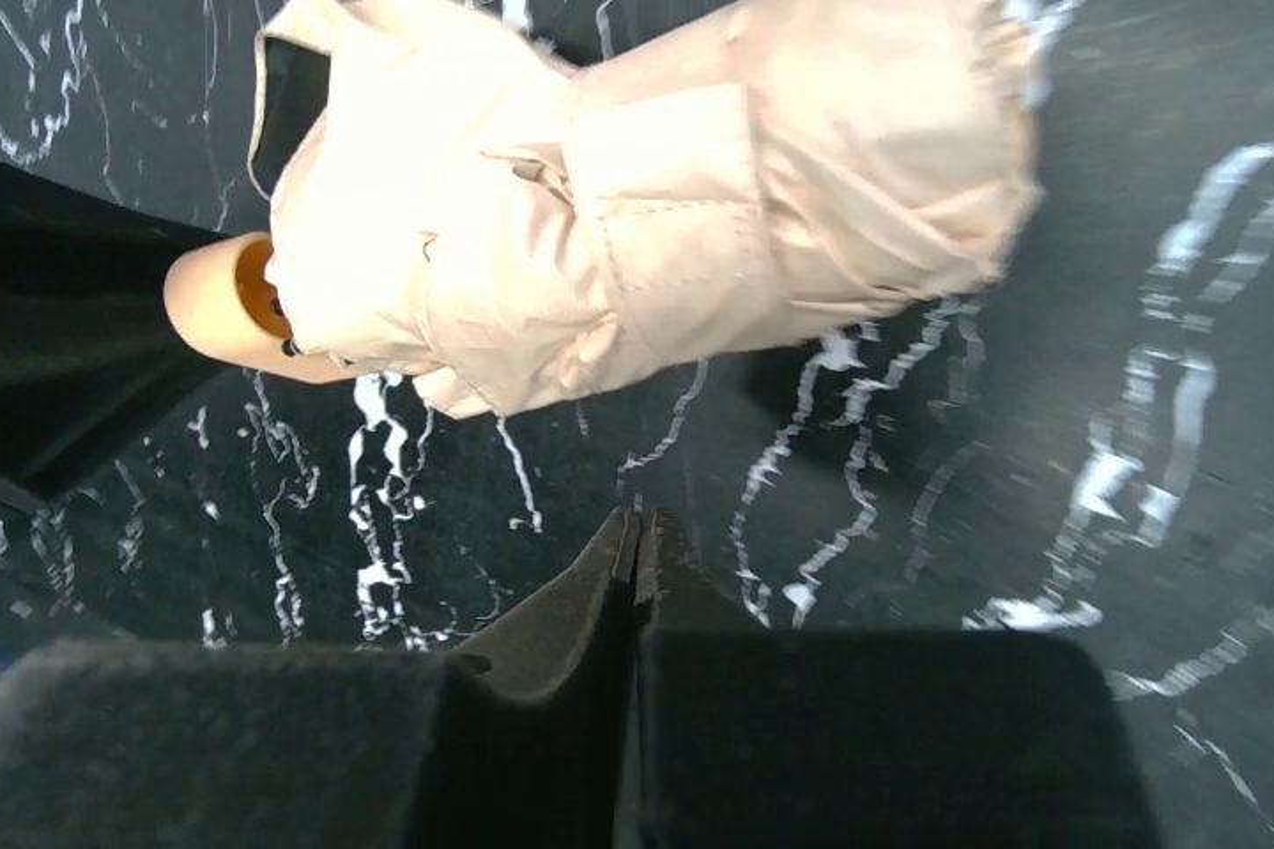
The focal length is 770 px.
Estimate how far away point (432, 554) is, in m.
0.251
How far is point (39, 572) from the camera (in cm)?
34.2
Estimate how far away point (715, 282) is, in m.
0.128
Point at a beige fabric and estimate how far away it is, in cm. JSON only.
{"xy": [560, 229], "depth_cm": 13.1}
